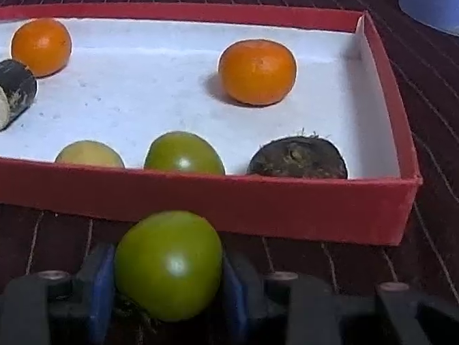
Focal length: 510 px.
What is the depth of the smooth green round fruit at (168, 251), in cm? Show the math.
True size ≈ 2.9 cm
Edges: (168, 212), (168, 321)
Apparent size = 321 − 212 = 109 px
Depth = focal length × true size ÷ apparent size = 510 × 2.9 ÷ 109 = 13.6 cm
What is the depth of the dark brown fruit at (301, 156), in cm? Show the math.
True size ≈ 3.7 cm
Edges: (254, 155), (342, 158)
Apparent size = √((342 − 254)² + (158 − 155)²) = 88 px
Depth = focal length × true size ÷ apparent size = 510 × 3.7 ÷ 88 = 21.4 cm
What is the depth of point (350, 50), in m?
0.332
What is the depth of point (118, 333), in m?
0.165
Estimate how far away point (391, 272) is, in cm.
17.7
